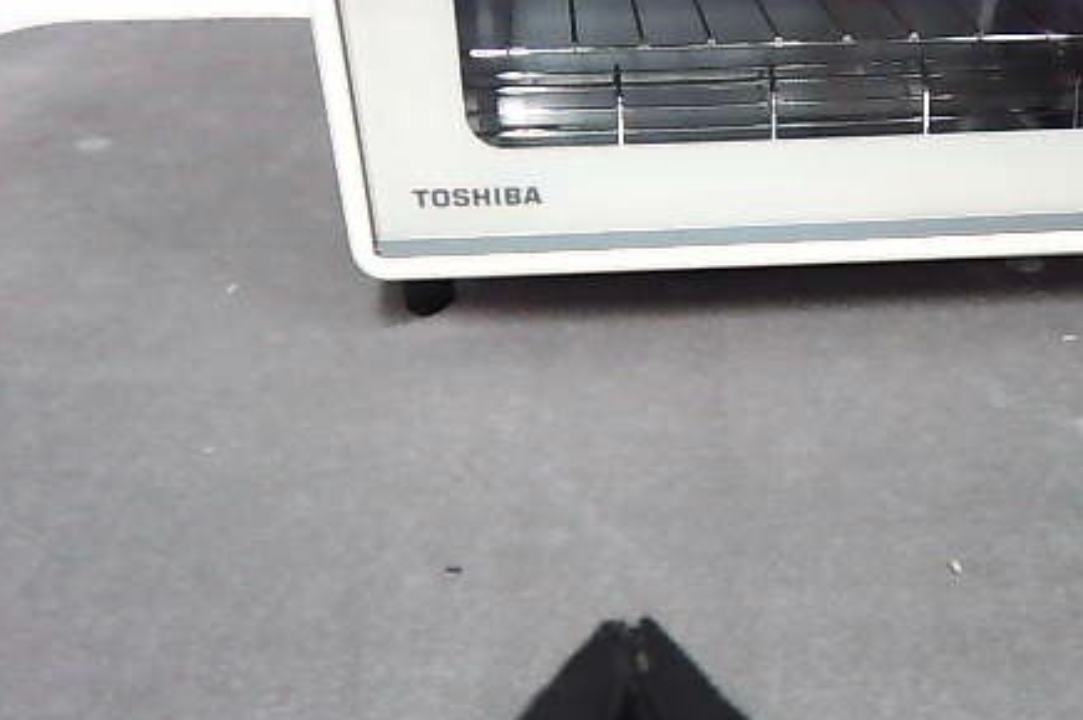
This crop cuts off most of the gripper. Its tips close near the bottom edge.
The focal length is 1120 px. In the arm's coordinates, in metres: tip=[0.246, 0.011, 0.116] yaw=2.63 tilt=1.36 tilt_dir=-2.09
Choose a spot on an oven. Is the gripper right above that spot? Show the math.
Oven: pixel (808, 199)
Spot straight below the gripper: below the image
Gap right in the image ≈ 0.061 m
Gap up in the image ≈ 0.268 m
Image right, in the arm's axes = (cos(yaw), sin(yaw)) = (cos(2.63), sin(2.63)) = (-0.872, 0.490)
Image up, in the arm's axes = (-sin(yaw), cos(yaw)) = (-0.490, -0.872)
Move = gap right × image right + gap up × image up = 0.061 × (-0.872, 0.490) + 0.268 × (-0.490, -0.872) = (-0.185, -0.204) m
Goal = tip + move = (0.246, 0.011) + (-0.185, -0.204) = (0.061, -0.193) m
Length of the move = √((-0.185)² + (-0.204)²) = 0.275 m
Lined up (within 0.02 m)? 0.275 ≥ 0.02, so no
